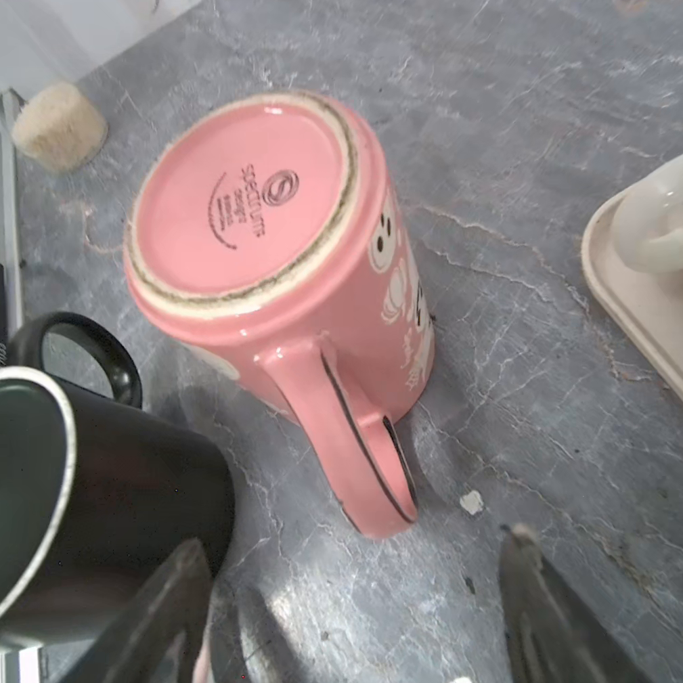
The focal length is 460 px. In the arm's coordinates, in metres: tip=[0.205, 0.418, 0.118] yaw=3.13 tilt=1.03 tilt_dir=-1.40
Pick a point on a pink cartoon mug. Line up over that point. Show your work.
Pink cartoon mug: at (267, 246)
Going straight down, the gripper lands at: (421, 579)
Error right in the image ≈ -0.019 m
Error up in the image ≈ 0.073 m
Image right, in the arm's axes = (cos(yaw), sin(yaw)) = (cos(3.13), sin(3.13)) = (-1.000, 0.012)
Image up, in the arm's axes = (-sin(yaw), cos(yaw)) = (-0.012, -1.000)
Move = error right * image right + error up * image up = -0.019 * (-1.000, 0.012) + 0.073 * (-0.012, -1.000) = (0.018, -0.073) m
Target = tip + move = (0.205, 0.418) + (0.018, -0.073) = (0.223, 0.345) m
Length of the move = sqrt(0.018^2 + (-0.073)^2) = 0.075 m
Lined up before moving (within 0.02 m)? 0.075 >= 0.02, so no
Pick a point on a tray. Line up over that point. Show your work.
Tray: at (681, 366)
Going straight down, the gripper lands at: (421, 579)
Error right in the image ≈ 0.111 m
Error up in the image ≈ 0.069 m
Image right, in the arm's axes = (cos(yaw), sin(yaw)) = (cos(3.13), sin(3.13)) = (-1.000, 0.012)
Image up, in the arm's axes = (-sin(yaw), cos(yaw)) = (-0.012, -1.000)
Move = error right * image right + error up * image up = 0.111 * (-1.000, 0.012) + 0.069 * (-0.012, -1.000) = (-0.112, -0.068) m
Target = tip + move = (0.205, 0.418) + (-0.112, -0.068) = (0.093, 0.350) m
Length of the move = sqrt((-0.112)^2 + (-0.068)^2) = 0.131 m
Lined up before moving (within 0.02 m)? 0.131 >= 0.02, so no
